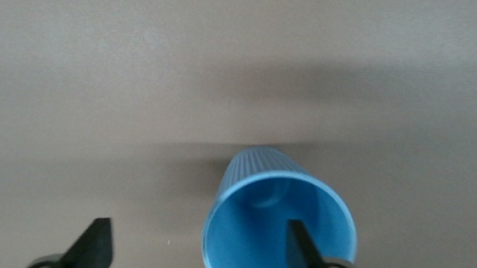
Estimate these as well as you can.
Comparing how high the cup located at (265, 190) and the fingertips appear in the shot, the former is higher.
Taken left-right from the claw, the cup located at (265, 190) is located 0.050 metres right.
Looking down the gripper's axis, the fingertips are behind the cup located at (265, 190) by 0.112 metres.
